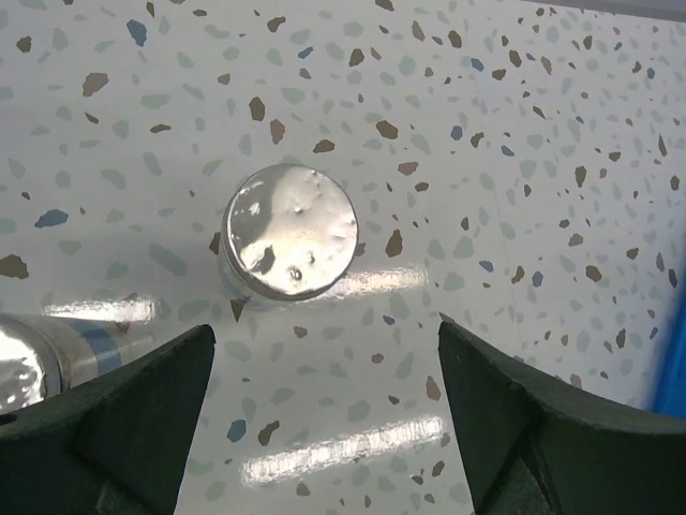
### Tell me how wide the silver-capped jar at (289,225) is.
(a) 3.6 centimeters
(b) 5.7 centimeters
b

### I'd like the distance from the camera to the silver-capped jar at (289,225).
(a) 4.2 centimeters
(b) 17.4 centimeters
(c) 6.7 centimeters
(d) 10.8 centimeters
b

